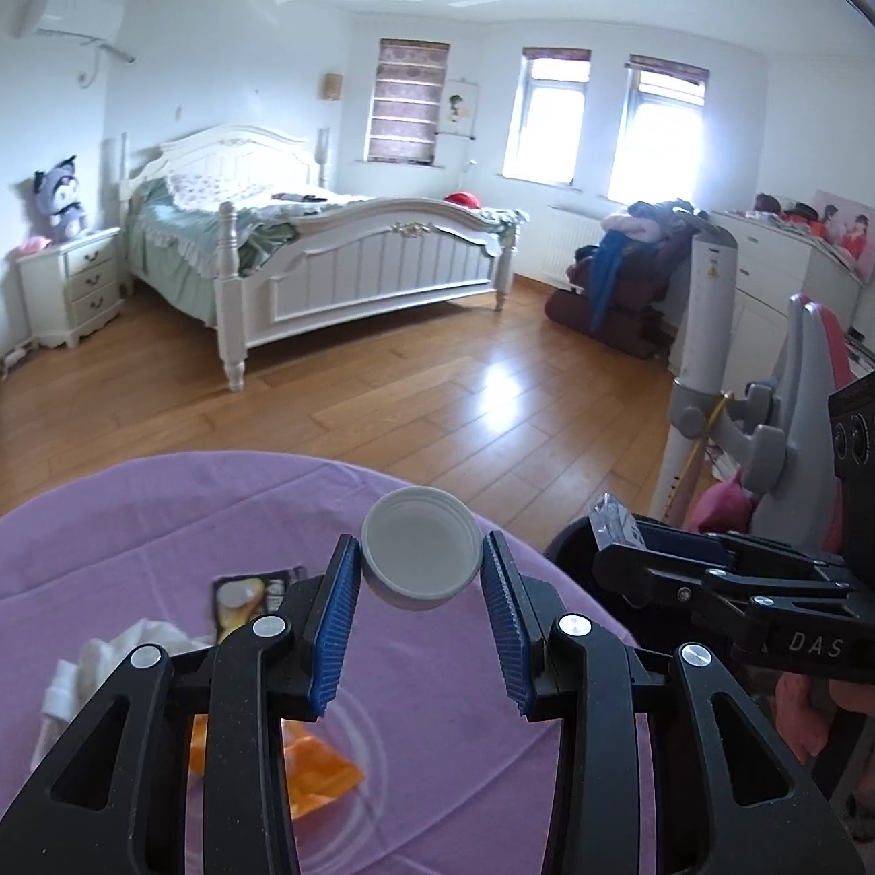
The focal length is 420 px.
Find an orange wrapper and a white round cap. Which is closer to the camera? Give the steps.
Orange wrapper: pixel (305, 775), depth ≈ 14.1 cm
White round cap: pixel (421, 547), depth ≈ 11.7 cm
Depths: 11.7 < 14.1
Answer: white round cap
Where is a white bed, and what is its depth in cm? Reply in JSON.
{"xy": [311, 256], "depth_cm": 145.9}
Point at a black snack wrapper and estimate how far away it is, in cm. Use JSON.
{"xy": [251, 596], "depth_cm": 23.3}
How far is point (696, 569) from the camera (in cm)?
11.9
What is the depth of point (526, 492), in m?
1.189
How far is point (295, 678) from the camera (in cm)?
6.8
